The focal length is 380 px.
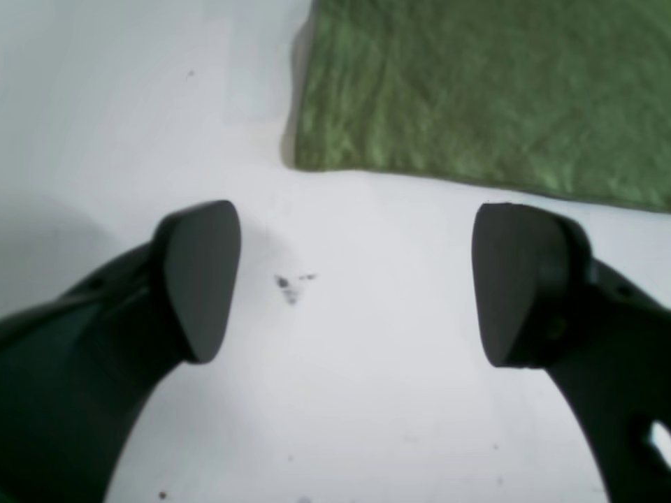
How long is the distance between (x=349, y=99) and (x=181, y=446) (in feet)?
0.58

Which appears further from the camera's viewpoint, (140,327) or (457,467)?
(457,467)

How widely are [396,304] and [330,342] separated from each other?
0.112 ft

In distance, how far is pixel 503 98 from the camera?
0.644 feet

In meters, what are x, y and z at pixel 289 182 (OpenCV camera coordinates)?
(-0.022, -0.033, 0.188)

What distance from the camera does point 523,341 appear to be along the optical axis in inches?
2.95

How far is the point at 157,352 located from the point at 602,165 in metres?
0.21

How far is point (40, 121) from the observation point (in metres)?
0.20

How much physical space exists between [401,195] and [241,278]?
0.09m

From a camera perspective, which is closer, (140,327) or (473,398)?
(140,327)

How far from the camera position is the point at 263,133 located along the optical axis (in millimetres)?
194

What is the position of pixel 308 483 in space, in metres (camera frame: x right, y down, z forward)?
(-0.011, 0.095, 0.154)

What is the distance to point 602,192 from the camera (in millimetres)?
183

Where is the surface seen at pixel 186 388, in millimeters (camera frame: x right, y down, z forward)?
(-62, 58, 164)

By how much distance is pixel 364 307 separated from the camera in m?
0.17

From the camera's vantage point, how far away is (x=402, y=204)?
0.18m

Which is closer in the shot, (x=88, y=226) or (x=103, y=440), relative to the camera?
(x=103, y=440)

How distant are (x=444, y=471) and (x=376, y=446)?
30 mm

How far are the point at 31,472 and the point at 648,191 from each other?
248mm

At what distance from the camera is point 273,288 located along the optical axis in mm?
175

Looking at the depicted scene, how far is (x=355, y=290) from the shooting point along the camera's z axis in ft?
0.57
